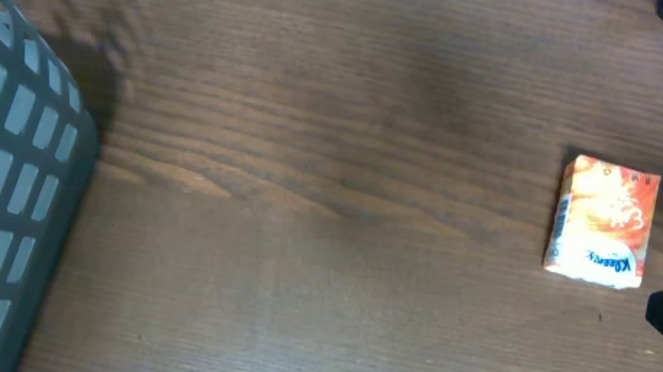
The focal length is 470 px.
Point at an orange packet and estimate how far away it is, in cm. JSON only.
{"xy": [604, 213], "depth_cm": 29.4}
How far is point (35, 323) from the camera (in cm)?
31.2
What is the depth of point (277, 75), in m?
0.34
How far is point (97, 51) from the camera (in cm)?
34.0
